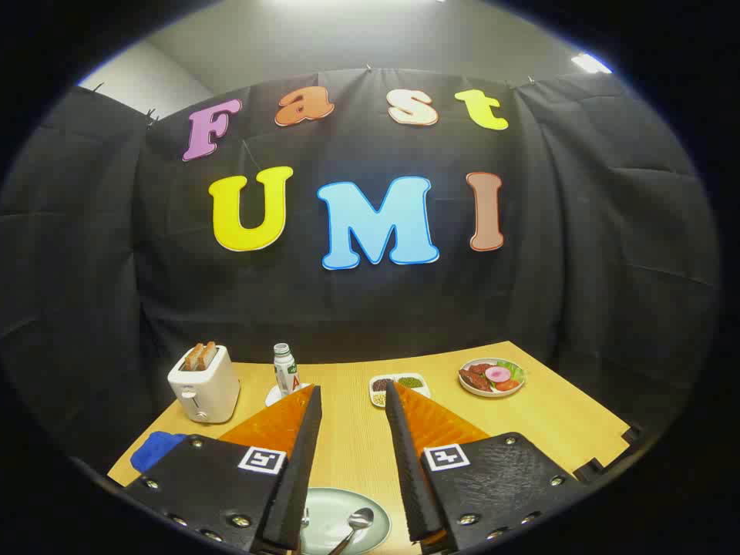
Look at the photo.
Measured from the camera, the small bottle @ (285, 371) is 50.8 centimeters away.
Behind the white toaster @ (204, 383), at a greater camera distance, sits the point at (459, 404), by 15.1 centimeters.
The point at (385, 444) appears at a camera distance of 40.3 centimeters.
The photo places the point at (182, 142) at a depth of 61.3 centimeters.
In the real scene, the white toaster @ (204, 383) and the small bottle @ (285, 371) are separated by 18.8 centimeters, point to point.
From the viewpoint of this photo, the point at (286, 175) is 70.4 centimeters away.
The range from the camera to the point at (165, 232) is 65.1 centimeters.
